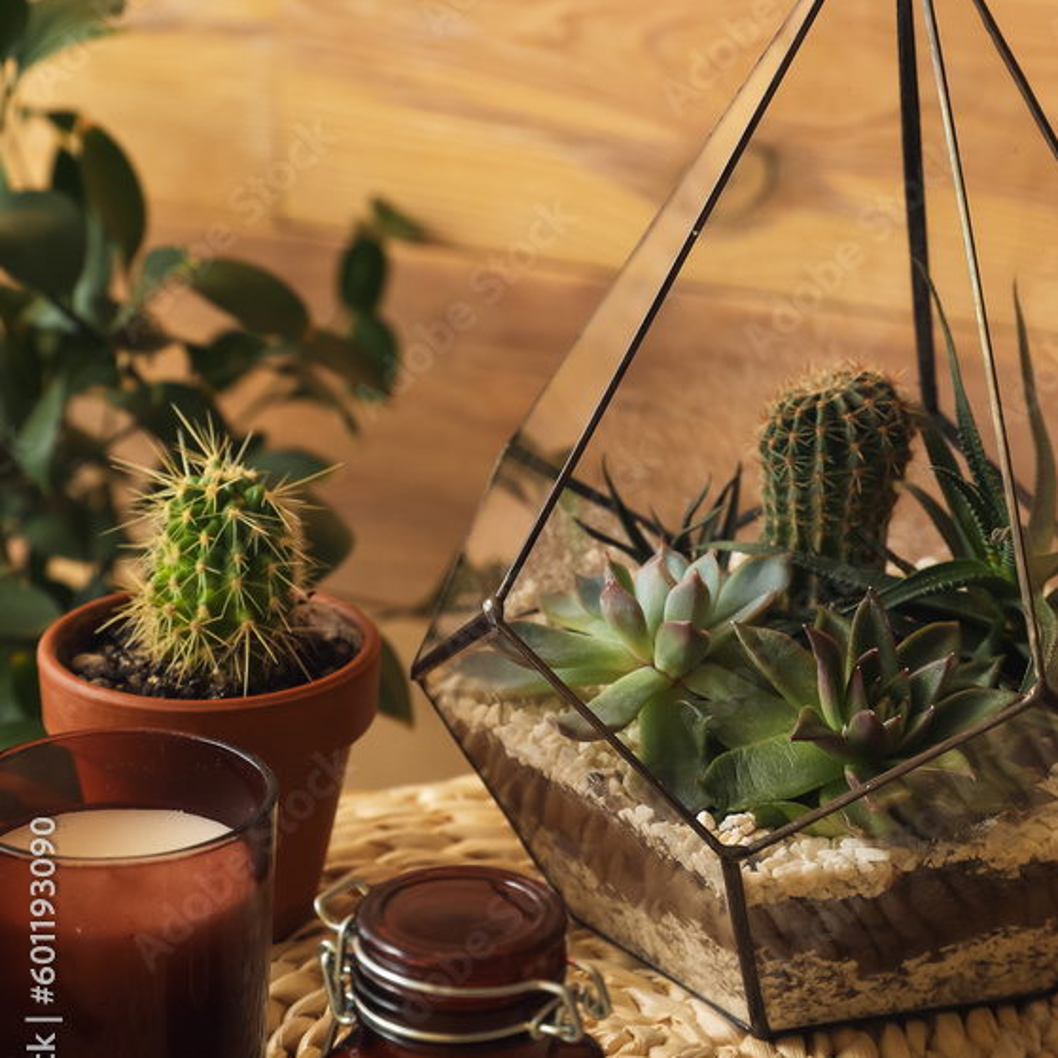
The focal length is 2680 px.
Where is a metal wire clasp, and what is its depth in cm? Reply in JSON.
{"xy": [358, 1007], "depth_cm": 53.3}
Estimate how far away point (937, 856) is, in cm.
57.9
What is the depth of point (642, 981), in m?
0.651
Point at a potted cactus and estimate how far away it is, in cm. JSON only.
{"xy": [228, 648], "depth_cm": 64.5}
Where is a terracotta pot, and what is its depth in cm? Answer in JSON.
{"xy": [250, 725], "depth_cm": 63.4}
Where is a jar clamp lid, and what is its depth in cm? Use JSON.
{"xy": [449, 947], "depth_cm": 51.9}
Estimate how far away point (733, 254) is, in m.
0.641
